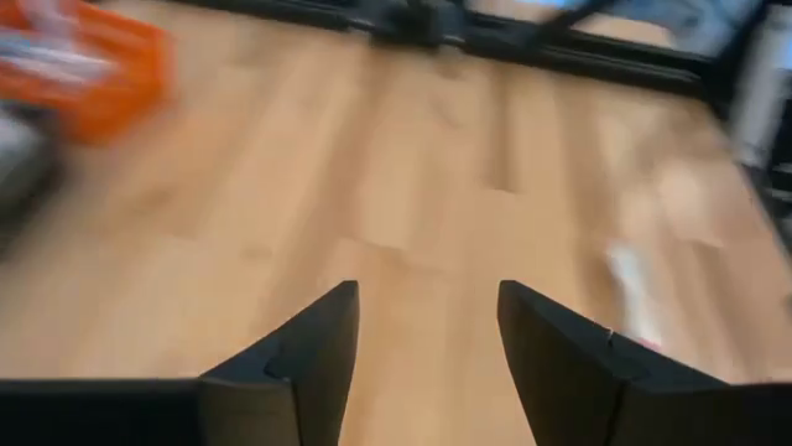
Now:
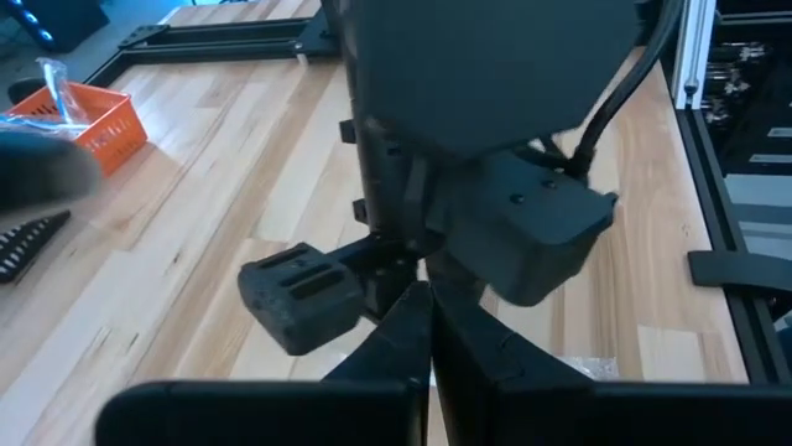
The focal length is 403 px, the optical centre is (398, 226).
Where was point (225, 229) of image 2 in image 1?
[314, 223]
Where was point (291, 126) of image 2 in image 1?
[362, 112]
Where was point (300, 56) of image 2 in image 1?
[356, 31]
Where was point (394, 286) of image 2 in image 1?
moved
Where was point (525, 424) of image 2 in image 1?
on the gripper
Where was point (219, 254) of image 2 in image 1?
[314, 252]
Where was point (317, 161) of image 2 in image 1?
[406, 157]
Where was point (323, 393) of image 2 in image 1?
on the gripper
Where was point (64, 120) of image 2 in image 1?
[59, 46]
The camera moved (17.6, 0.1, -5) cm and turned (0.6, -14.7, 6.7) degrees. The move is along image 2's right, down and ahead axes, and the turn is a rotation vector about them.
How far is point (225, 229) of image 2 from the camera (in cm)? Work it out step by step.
In image 1: (314, 223)
Lens distortion: small
With the camera's turn undone = (314, 223) rotated by (-0.6, 14.7, -6.7) degrees = (419, 231)
Shift in x = 419 - 225 = 194 px
Pixels from centre = 419 - 398 = 21 px
Depth = (focal length * move right - pixels from centre * move ahead) / shift = (403 * 17.6 - 21 * (-5)) / 194 = (7092.8 - (-105)) / 194 = 7197.8 / 194 = 37.1 cm
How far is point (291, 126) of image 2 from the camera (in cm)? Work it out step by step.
In image 1: (362, 112)
Lens distortion: small
With the camera's turn undone = (362, 112) rotated by (-0.6, 14.7, -6.7) degrees = (453, 115)
Shift in x = 453 - 291 = 162 px
Pixels from centre = 453 - 398 = 55 px
Depth = (focal length * move right - pixels from centre * move ahead) / shift = (403 * 17.6 - 55 * (-5)) / 162 = (7092.8 - (-275)) / 162 = 7367.8 / 162 = 45.5 cm
